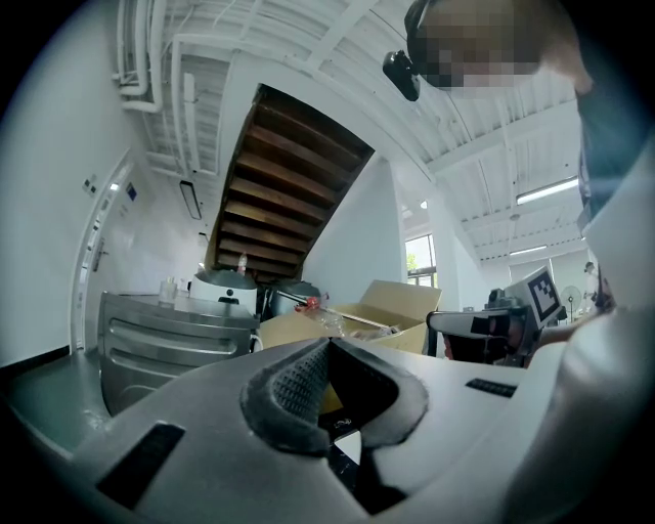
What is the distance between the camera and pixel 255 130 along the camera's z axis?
42.45 inches

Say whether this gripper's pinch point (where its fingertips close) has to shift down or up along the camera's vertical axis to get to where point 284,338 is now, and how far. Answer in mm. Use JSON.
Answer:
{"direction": "down", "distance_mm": 254}

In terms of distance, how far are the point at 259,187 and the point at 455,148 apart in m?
2.289

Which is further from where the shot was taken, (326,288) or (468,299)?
(468,299)

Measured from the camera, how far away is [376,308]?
1058 mm

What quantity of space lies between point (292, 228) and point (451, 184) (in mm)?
2376

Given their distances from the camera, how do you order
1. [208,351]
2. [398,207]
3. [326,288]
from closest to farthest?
[208,351] → [398,207] → [326,288]

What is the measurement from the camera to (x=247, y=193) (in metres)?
1.436

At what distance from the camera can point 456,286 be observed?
1359mm

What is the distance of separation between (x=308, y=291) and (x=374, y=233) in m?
0.853

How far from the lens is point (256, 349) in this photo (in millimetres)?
465

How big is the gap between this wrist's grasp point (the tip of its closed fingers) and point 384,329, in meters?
0.834

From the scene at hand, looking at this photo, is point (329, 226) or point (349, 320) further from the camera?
point (329, 226)

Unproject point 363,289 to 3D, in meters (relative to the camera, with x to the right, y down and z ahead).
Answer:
(0.319, 0.258, 1.387)

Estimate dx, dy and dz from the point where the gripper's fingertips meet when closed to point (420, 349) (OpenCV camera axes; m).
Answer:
(0.477, 0.419, 0.578)

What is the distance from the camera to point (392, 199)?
51.28 inches

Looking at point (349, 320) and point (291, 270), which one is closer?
point (349, 320)

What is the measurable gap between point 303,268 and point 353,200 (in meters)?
1.332

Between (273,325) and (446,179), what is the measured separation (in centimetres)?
261.6

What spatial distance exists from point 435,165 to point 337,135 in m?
1.225

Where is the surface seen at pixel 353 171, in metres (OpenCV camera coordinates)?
(0.281, -1.036, 1.620)

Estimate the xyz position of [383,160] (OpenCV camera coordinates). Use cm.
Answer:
(59.2, -110.9, 146.4)

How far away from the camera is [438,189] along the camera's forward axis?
1.637 metres

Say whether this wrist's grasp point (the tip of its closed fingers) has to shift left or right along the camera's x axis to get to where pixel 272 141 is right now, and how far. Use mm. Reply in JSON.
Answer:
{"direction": "left", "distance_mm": 530}

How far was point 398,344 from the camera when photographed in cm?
57.9

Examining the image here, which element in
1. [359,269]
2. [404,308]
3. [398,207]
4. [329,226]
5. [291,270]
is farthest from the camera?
[291,270]

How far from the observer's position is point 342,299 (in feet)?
5.246
